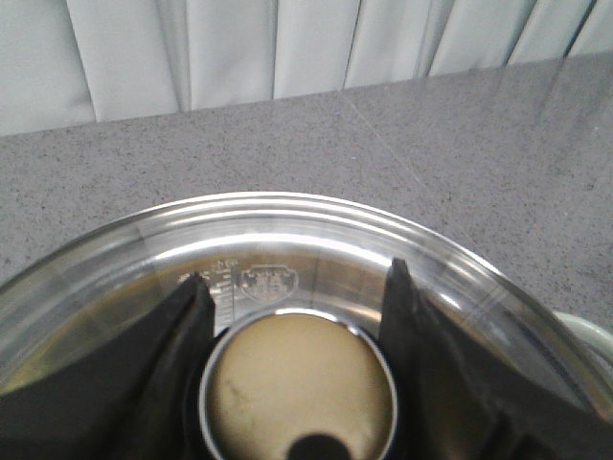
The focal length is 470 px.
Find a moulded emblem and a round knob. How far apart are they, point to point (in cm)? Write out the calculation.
Moulded emblem: pixel (266, 284), depth ≈ 21.8 cm
Round knob: pixel (302, 388), depth ≈ 9.4 cm
Offset in the image plane ≈ 1.8 cm
Depth offset = 21.8 − 9.4 = 12.4 cm
Straight-line distance = √(offset in the image plane² + depth offset²) = √(1.8² + 12.4²) = 12.5 cm
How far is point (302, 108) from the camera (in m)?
0.54
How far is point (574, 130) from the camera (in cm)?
56.0
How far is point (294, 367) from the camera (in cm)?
9.7
